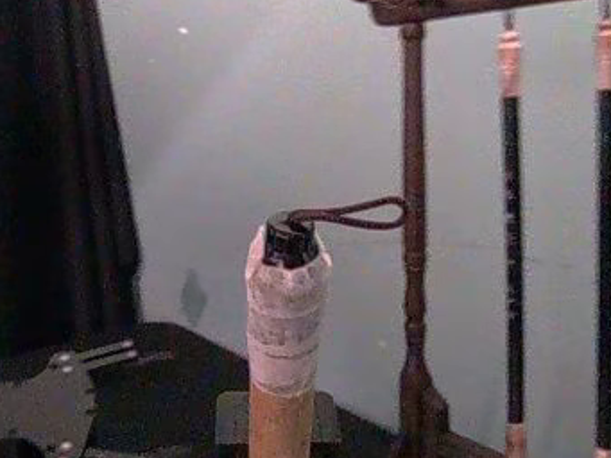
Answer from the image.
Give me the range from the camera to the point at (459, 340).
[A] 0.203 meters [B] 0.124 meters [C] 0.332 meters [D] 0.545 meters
D
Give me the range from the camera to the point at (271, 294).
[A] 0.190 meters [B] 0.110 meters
B
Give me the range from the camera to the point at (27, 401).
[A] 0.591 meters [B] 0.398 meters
B
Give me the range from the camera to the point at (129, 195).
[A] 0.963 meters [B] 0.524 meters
A
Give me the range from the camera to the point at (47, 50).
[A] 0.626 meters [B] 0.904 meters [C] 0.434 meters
B
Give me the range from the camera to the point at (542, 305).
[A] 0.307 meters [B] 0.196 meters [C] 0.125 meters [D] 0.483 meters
D
